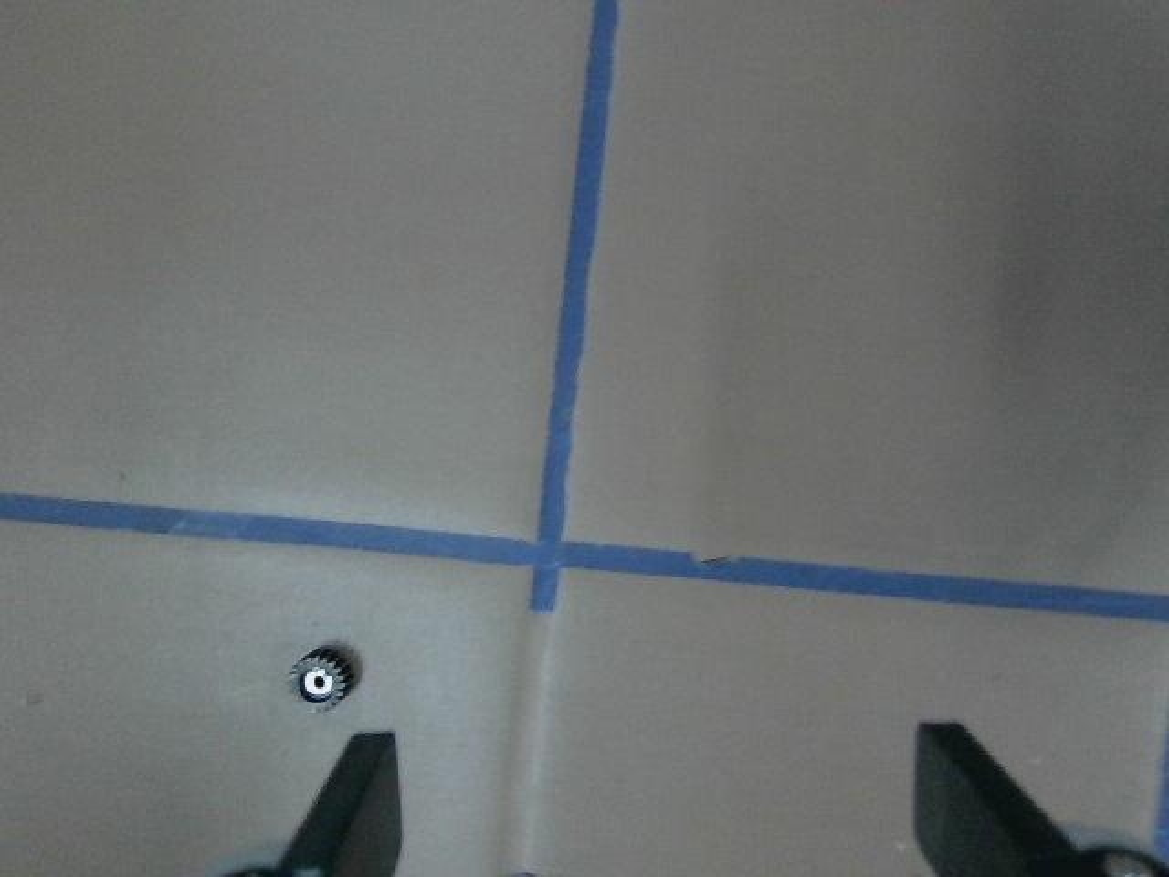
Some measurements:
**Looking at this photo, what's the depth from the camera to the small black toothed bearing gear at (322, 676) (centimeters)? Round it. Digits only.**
32

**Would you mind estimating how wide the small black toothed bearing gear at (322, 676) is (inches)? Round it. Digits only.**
1

